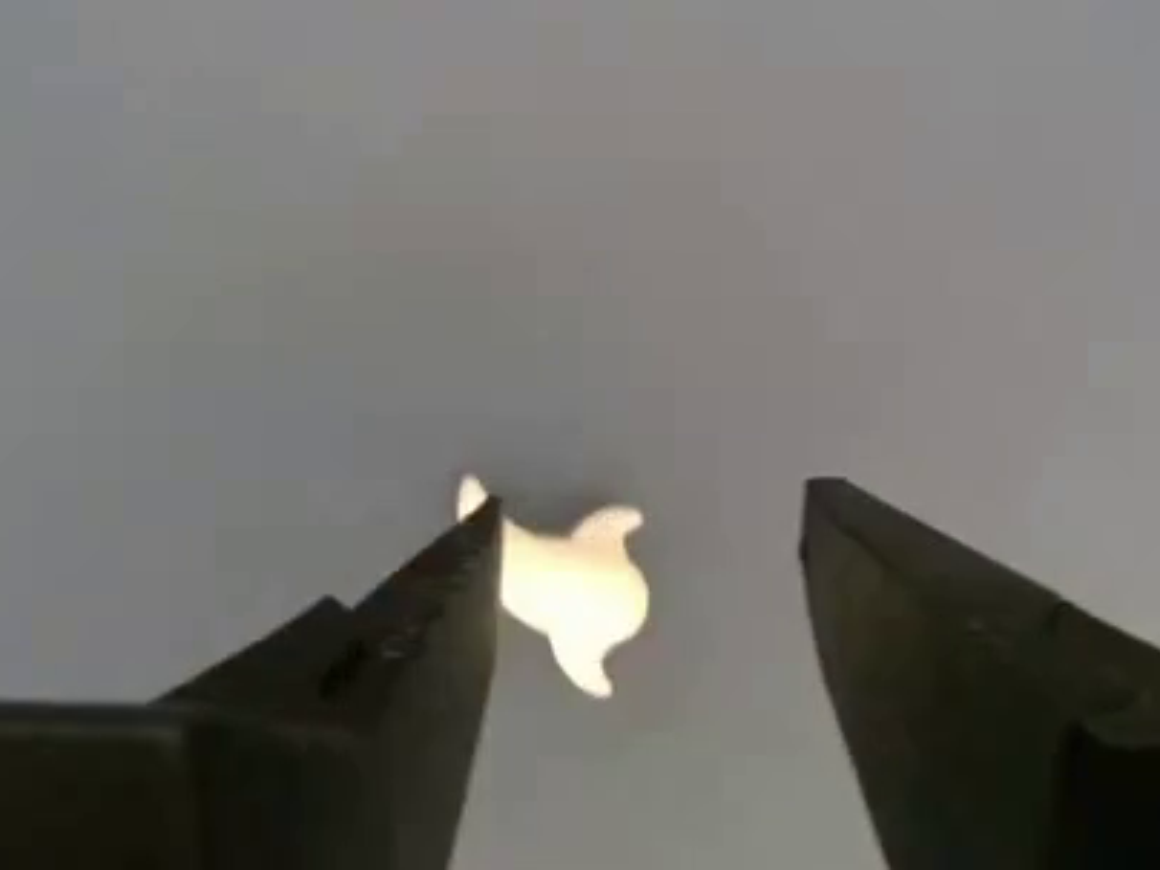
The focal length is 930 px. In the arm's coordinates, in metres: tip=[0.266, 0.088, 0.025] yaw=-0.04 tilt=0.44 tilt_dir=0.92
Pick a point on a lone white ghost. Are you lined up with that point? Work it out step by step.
Lone white ghost: at (575, 590)
Where the gripper would land: (547, 485)
Error right in the image: about 0.003 m
Error up in the image: about -0.016 m
Image right, in the arm's axes = (cos(yaw), sin(yaw)) = (cos(-0.04), sin(-0.04)) = (0.999, -0.040)
Image up, in the arm's axes = (-sin(yaw), cos(yaw)) = (0.040, 0.999)
Move = error right * image right + error up * image up = 0.003 * (0.999, -0.040) + (-0.016) * (0.040, 0.999) = (0.002, -0.016) m
Target = tip + move = (0.266, 0.088) + (0.002, -0.016) = (0.268, 0.072) m
Length of the move = sqrt(0.002^2 + (-0.016)^2) = 0.016 m
Lined up (within 0.02 m)? 0.016 < 0.02, so yes
